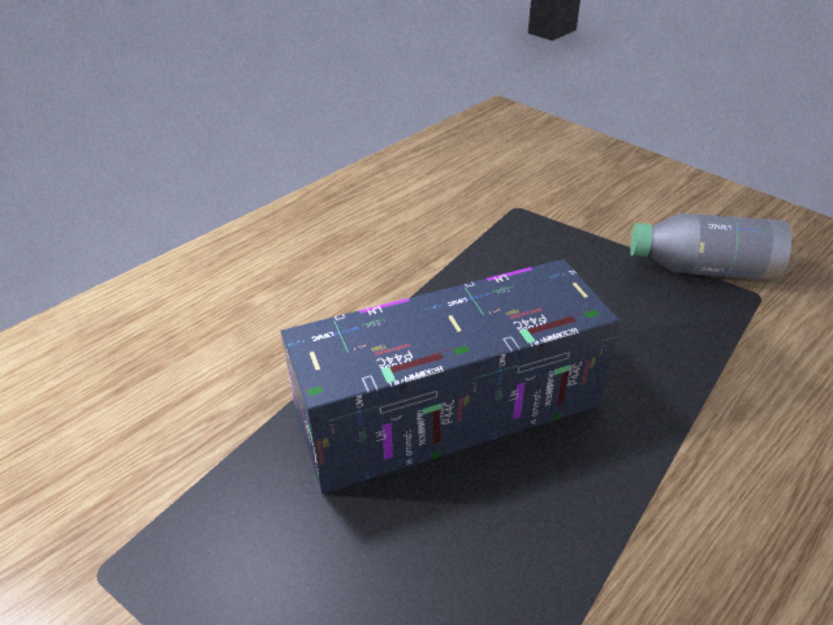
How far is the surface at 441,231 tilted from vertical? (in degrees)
90
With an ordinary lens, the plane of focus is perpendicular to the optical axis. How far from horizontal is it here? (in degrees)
49
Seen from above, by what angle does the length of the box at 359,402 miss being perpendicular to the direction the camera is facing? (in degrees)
21
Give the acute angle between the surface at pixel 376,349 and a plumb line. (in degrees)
90
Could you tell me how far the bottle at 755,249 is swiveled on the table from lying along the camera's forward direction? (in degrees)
80
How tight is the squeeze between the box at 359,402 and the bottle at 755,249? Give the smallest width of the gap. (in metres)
0.127
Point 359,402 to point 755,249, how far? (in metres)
0.386
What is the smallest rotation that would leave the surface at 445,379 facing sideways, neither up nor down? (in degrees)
0
